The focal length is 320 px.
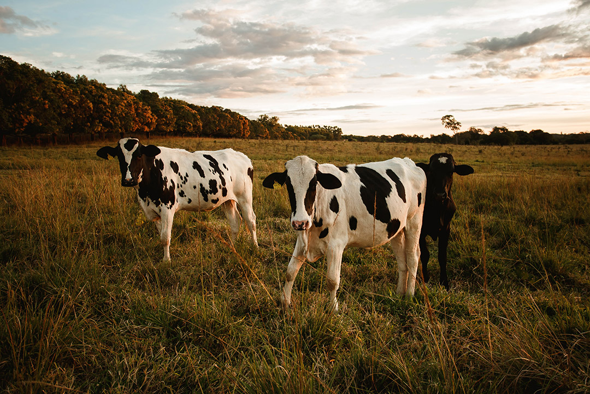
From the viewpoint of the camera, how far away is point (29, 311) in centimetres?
298

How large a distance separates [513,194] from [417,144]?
36.1 meters

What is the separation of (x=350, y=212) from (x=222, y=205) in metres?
4.68

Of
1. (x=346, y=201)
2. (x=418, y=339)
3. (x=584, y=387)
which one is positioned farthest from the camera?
(x=346, y=201)

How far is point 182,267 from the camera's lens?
4.80 meters

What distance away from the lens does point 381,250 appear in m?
5.97

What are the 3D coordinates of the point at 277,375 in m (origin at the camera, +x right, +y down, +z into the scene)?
(-0.12, 1.21, 2.16)

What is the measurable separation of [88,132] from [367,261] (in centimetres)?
4443

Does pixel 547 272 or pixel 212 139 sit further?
pixel 212 139

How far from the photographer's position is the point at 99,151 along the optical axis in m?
5.88

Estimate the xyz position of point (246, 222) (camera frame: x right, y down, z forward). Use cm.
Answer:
(-102, 55, 674)

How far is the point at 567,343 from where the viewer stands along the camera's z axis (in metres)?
2.55

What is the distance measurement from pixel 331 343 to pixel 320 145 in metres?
38.0

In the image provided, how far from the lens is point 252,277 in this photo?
14.9ft

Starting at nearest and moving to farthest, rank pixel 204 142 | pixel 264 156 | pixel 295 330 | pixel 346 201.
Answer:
pixel 295 330 < pixel 346 201 < pixel 264 156 < pixel 204 142

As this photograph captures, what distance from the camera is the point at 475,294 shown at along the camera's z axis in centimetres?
427

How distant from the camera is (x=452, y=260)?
5.44 metres

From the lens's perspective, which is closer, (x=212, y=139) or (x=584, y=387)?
(x=584, y=387)

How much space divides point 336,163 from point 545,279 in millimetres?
16625

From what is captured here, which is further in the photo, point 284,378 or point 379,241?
point 379,241

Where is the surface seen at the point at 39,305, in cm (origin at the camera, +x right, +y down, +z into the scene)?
(-279, 118, 347)

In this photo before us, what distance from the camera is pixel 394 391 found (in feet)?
7.77

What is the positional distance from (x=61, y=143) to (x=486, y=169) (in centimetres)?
4239
